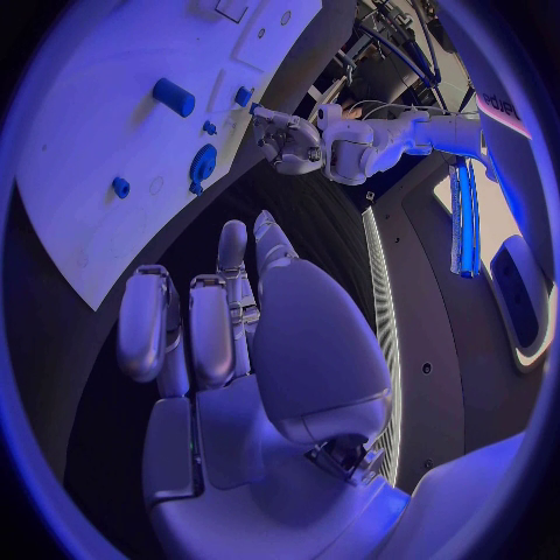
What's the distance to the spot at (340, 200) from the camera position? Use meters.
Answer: 2.109
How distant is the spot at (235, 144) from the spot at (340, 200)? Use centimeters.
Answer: 220.0
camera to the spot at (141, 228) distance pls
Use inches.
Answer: 6.8
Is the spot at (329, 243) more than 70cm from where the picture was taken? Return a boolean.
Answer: True
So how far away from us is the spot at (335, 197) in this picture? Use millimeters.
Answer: 1991
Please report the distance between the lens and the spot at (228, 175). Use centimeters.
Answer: 43.3
